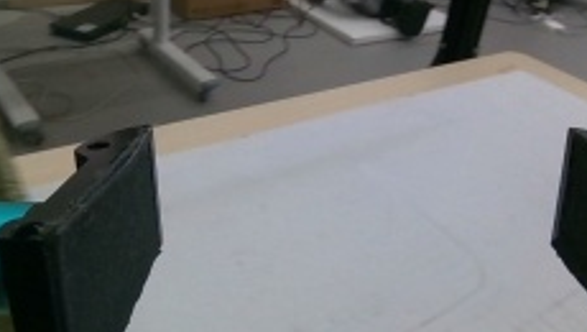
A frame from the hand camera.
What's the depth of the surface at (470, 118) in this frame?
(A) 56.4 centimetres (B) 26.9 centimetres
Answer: (A)
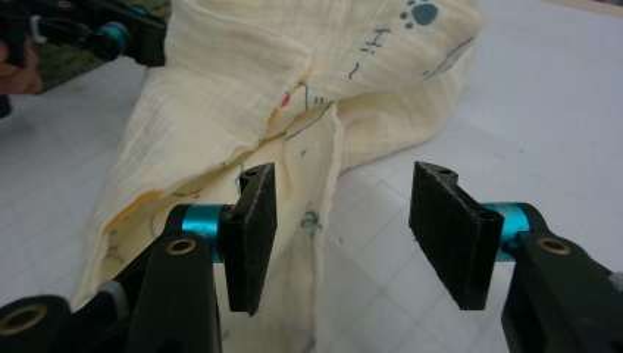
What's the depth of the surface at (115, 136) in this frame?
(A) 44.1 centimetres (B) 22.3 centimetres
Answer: (B)
